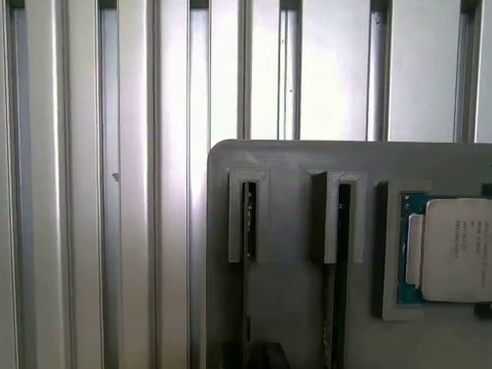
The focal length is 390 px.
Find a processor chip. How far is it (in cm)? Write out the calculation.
Position in the image: (463, 243)
Opposite edges: (462, 302), (465, 198)
Span in the image = √((465 − 462)² + (302 − 198)²) = 104 px
Physical span ≈ 4.3 cm
Distance from the camera = focal length × physical span ÷ span in the image = 390 × 4.3 ÷ 104 = 16.1 cm
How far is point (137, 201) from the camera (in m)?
0.177
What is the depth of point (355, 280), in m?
0.169
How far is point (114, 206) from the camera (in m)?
0.178
